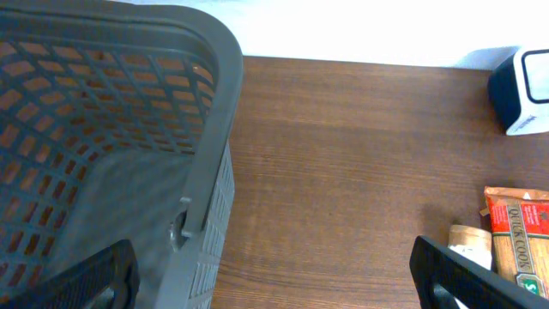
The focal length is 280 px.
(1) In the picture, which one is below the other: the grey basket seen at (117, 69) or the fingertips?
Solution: the fingertips
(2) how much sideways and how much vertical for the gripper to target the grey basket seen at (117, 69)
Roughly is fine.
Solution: 158 mm to the left, 28 mm up
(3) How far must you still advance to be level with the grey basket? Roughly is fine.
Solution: around 214 mm
